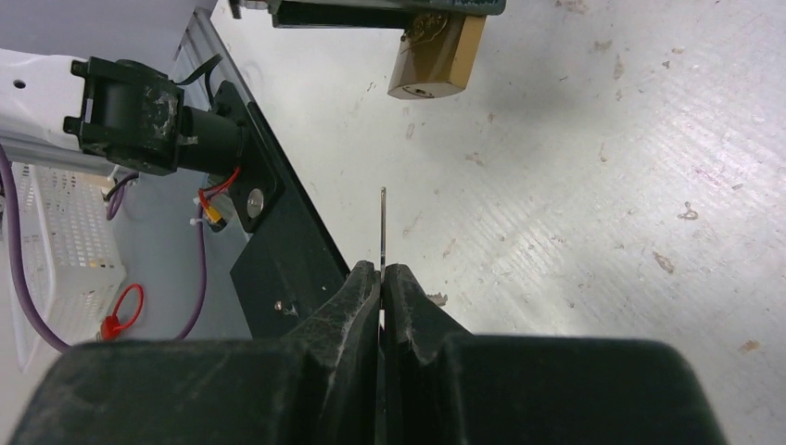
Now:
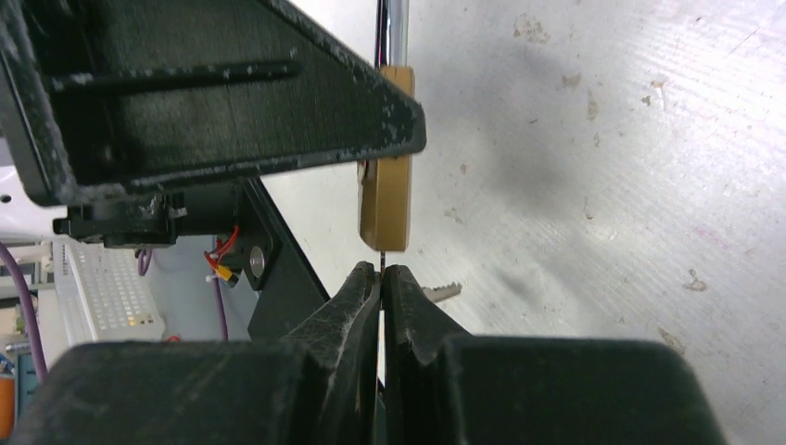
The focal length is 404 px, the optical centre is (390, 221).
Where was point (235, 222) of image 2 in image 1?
[237, 164]
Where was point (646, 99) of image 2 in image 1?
[666, 63]
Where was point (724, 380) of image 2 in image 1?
[703, 292]
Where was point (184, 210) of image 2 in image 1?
[195, 139]
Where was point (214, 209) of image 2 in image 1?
[219, 147]
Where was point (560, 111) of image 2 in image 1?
[589, 71]
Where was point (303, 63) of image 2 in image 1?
moved
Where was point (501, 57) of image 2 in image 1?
[541, 22]
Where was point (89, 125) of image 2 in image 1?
moved
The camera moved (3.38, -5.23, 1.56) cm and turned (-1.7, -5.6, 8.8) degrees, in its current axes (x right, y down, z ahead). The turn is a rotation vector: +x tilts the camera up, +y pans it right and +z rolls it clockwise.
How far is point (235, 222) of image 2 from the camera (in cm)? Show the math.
In image 1: (237, 164)
Lens distortion: small
With the camera's turn undone = (237, 164) rotated by (1.7, 5.6, -8.8) degrees = (273, 174)
Shift in y = 174 - 222 = -48 px
Pixels from centre = 174 - 221 = -47 px
Depth = (focal length * move down - pixels from centre * move ahead) / shift = (404 * (-5.23) - (-47) * 1.56) / (-48) = (-2112.92 - (-73.32)) / (-48) = -2039.6 / (-48) = 42.5 cm
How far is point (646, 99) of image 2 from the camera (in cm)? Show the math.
In image 1: (666, 63)
Lens distortion: small
With the camera's turn undone = (666, 63) rotated by (1.7, 5.6, -8.8) degrees = (701, -11)
Shift in y = -11 - 99 = -110 px
Pixels from centre = -11 - 221 = -232 px
Depth = (focal length * move down - pixels from centre * move ahead) / shift = (404 * (-5.23) - (-232) * 1.56) / (-110) = (-2112.92 - (-361.92)) / (-110) = -1751 / (-110) = 15.9 cm
